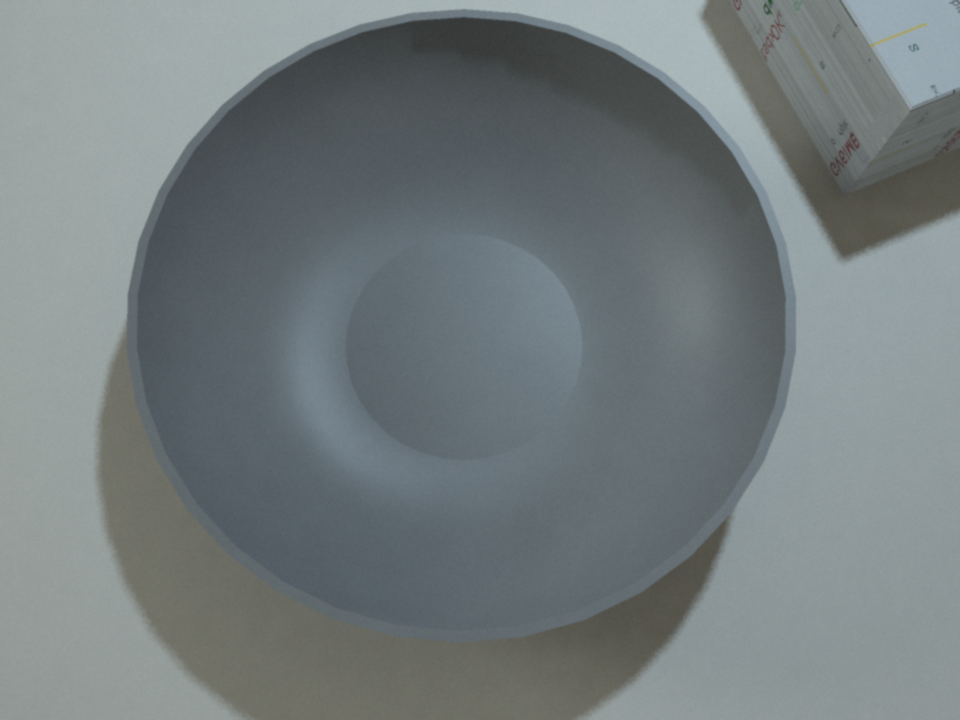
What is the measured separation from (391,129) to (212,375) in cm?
10.4

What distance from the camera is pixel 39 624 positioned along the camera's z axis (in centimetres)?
32.0

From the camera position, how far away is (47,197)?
0.363 meters

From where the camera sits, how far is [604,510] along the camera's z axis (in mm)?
314

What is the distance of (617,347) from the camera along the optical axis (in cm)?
34.1

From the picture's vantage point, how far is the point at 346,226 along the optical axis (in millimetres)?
351

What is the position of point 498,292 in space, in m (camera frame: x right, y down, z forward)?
(0.006, -0.023, 0.348)

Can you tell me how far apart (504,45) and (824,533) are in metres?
0.191

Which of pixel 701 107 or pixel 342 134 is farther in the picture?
pixel 342 134

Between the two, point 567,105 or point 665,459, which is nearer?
point 665,459

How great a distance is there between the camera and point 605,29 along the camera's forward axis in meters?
0.383

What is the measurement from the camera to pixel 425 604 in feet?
0.950

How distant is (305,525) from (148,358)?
6.8 cm

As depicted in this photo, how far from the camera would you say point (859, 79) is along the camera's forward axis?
1.067ft

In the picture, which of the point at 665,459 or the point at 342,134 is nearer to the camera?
the point at 665,459

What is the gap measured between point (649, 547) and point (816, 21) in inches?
7.21

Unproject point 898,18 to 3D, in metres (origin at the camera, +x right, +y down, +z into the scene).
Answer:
(0.130, -0.106, 0.315)
